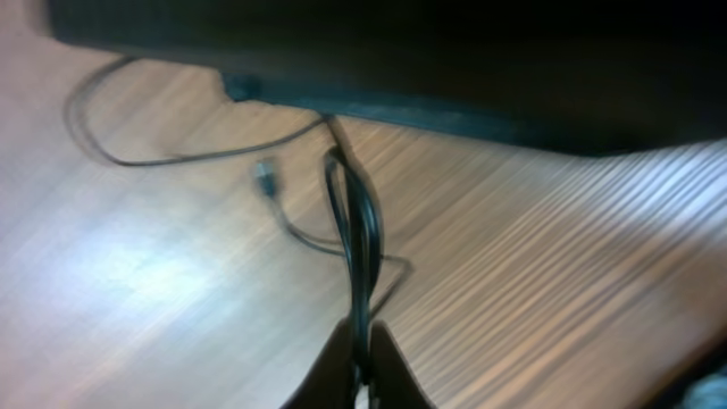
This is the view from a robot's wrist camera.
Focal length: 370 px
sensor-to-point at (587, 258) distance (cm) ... 33.3
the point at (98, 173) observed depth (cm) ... 30.0
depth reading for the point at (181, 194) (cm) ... 30.6
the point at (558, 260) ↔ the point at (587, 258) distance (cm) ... 2.8
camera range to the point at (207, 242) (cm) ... 31.1
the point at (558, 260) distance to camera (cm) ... 33.2
